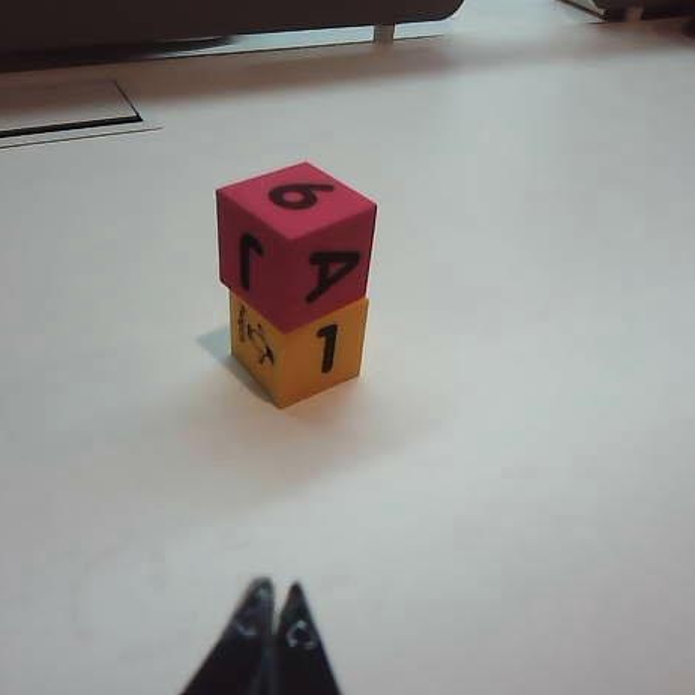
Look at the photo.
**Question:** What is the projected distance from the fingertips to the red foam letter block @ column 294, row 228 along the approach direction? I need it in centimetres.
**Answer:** 20.0

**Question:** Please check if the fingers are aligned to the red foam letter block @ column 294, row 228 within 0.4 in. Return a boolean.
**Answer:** False

